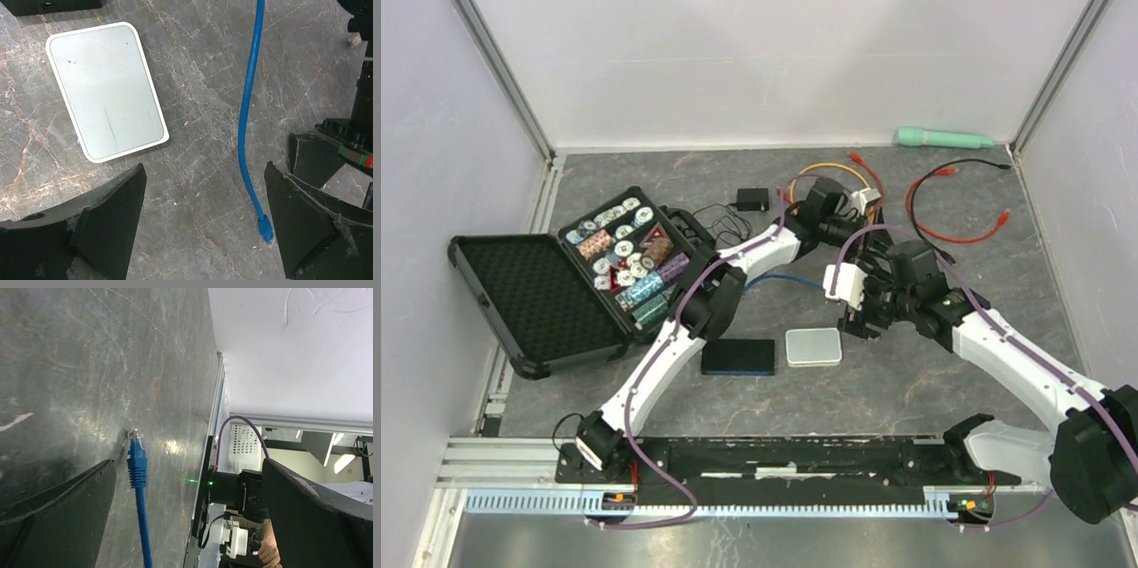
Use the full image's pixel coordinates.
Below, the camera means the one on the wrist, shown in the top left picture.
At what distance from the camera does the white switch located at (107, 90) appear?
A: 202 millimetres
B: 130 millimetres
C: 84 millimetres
A
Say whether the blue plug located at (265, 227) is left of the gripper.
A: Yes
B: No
B
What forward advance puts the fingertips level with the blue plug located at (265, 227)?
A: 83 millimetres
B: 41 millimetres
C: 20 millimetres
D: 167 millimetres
C
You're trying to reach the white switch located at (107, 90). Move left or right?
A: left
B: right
A
